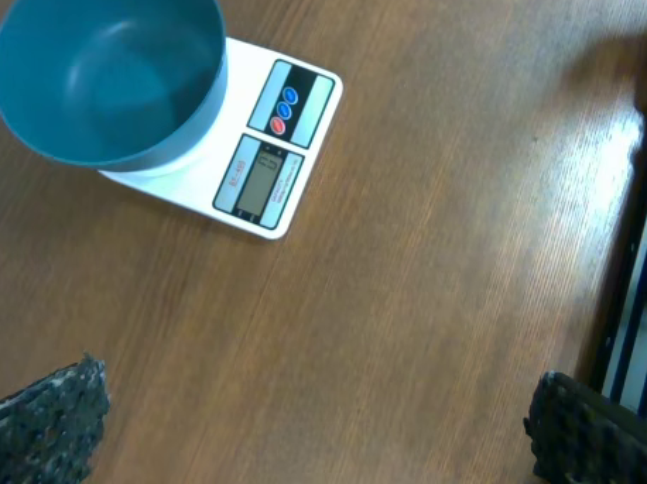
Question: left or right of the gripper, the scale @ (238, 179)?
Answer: left

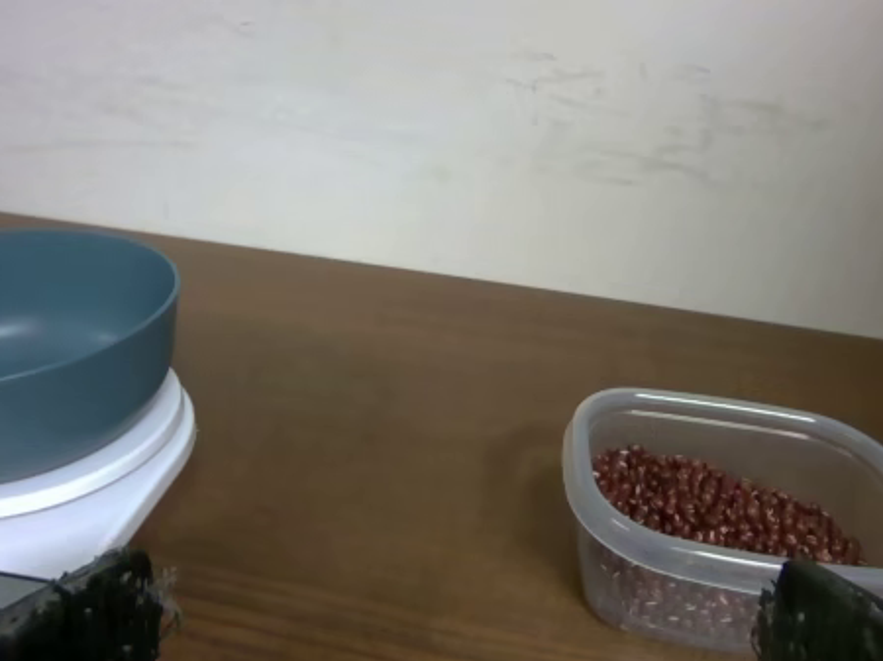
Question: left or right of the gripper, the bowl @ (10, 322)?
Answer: left

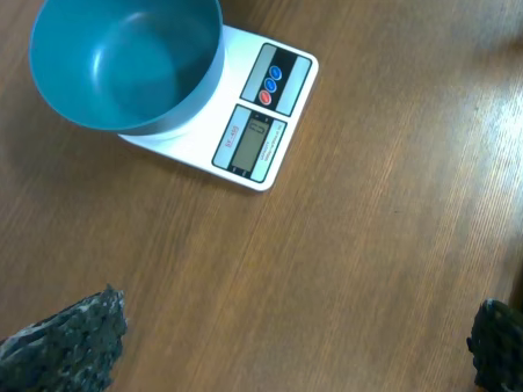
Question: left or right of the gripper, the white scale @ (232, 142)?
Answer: left

